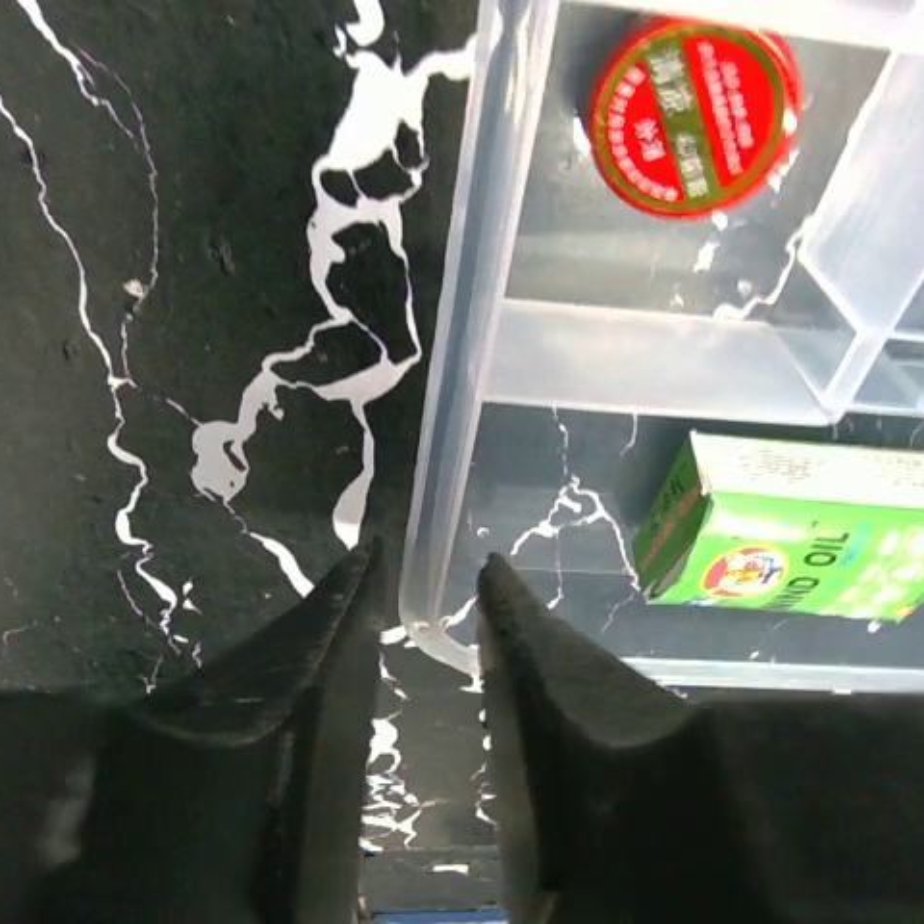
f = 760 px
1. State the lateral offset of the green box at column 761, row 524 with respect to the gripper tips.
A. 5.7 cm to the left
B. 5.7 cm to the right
B
